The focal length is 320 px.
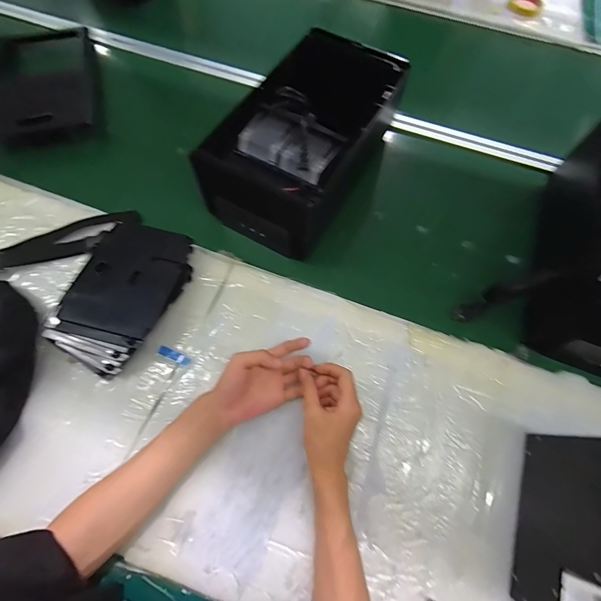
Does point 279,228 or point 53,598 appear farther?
point 279,228

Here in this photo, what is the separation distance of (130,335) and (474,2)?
114.8 centimetres

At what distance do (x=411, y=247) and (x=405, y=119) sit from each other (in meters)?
0.28

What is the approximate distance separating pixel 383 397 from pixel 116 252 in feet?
1.41

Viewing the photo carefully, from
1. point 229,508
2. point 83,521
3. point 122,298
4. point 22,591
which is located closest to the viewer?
point 22,591

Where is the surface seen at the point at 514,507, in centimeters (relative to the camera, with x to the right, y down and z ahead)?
(26.1, 25.2, 39.1)

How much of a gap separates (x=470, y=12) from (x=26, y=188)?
3.625ft

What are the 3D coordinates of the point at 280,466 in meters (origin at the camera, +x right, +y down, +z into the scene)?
(-0.025, 0.209, 0.403)

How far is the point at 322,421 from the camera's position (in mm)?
368

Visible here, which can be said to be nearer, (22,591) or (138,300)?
(22,591)

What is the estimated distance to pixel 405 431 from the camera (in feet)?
1.38

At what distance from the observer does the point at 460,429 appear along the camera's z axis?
16.65 inches

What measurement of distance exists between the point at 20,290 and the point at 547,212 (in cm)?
84.7

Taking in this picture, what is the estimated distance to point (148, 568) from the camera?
0.37 m

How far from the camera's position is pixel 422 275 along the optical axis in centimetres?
53.7

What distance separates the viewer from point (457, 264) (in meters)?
0.52

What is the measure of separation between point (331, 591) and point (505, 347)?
0.38 m

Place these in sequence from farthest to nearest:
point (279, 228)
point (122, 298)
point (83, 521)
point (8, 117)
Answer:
point (8, 117) → point (279, 228) → point (122, 298) → point (83, 521)

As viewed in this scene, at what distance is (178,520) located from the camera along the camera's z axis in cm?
38.4

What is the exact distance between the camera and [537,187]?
60.5cm

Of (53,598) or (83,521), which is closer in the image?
(53,598)

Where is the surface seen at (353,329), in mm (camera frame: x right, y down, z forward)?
(78, 43, 471)

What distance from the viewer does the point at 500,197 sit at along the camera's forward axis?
643 mm
